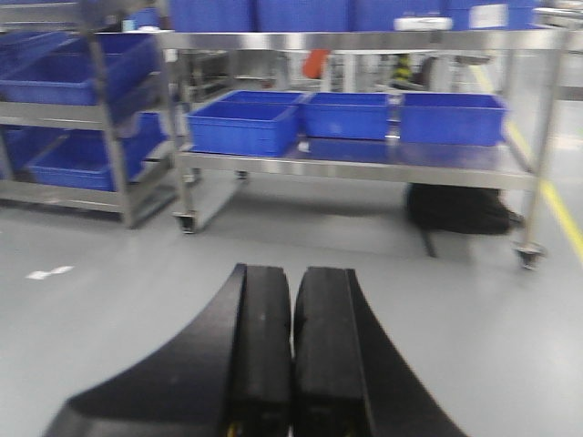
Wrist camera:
- From where this photo was taken, how far away is the wheeled steel cart at (364,167)? If something is missing from the image, reply "missing".
- 1.8 m.
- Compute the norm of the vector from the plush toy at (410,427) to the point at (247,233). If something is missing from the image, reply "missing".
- missing
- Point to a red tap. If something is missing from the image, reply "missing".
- missing
